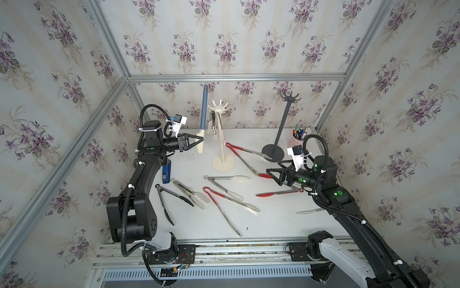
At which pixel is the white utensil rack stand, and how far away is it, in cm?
(222, 164), 104.4 cm
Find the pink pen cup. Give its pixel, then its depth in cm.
(298, 134), 104.4 cm
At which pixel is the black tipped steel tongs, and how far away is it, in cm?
(160, 188), 93.2 cm
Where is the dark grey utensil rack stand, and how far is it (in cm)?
(274, 153), 109.1 cm
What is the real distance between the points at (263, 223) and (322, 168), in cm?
43.8
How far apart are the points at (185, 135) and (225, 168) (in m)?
0.40
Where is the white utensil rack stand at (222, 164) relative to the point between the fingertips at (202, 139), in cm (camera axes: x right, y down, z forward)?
7.1, 13.8, 29.8
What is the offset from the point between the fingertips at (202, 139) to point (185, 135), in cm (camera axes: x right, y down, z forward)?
-6.0, -1.1, -4.5
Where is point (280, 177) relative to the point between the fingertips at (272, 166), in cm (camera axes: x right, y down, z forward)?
1.1, 3.0, -8.1
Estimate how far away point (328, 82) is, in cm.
102.8
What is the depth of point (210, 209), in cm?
87.4
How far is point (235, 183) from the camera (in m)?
0.97
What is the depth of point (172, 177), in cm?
98.6
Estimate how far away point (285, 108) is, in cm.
84.3
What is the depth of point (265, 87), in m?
1.06
